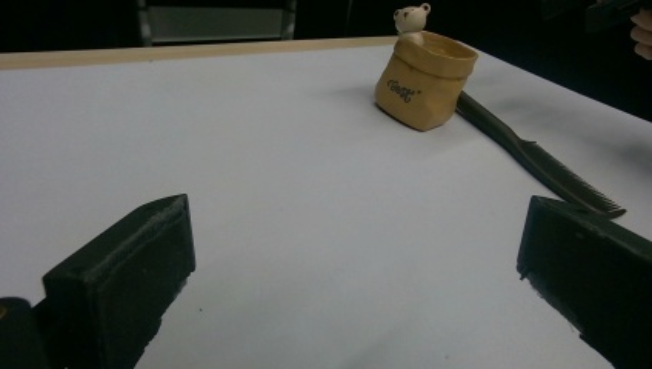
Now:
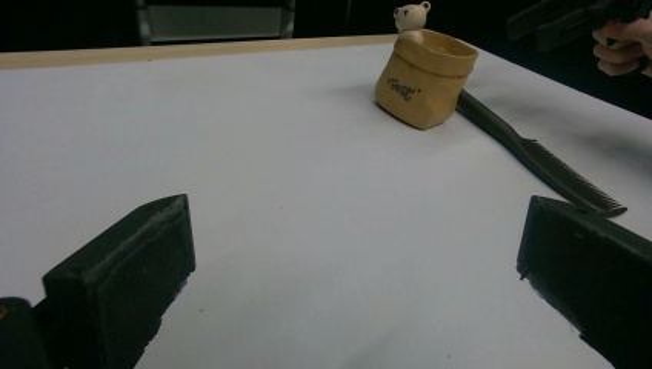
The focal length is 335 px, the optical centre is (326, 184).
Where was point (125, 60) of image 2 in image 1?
[126, 61]
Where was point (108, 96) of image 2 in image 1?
[109, 96]
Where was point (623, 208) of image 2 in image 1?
[622, 210]
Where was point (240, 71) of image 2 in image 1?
[241, 72]
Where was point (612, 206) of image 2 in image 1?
[612, 208]
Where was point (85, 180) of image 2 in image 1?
[86, 180]
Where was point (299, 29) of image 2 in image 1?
[299, 31]
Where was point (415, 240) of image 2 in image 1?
[414, 241]
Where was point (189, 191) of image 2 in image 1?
[189, 191]
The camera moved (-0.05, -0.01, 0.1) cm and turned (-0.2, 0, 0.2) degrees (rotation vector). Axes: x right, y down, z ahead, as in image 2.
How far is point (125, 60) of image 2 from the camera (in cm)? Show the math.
In image 1: (126, 61)
Lens distortion: small
With the camera's turn undone = (126, 61) rotated by (0.2, 0, -0.2) degrees = (125, 60)
Shift in x = 125 - 125 = 0 px, too small to triangulate
Estimated depth ≈ 33.9 cm
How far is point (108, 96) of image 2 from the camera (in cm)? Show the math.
In image 1: (109, 96)
Lens distortion: small
With the camera's turn undone = (109, 96) rotated by (0.2, 0, -0.2) degrees = (108, 96)
Shift in x = 108 - 108 = 0 px, too small to triangulate
Estimated depth ≈ 28.3 cm
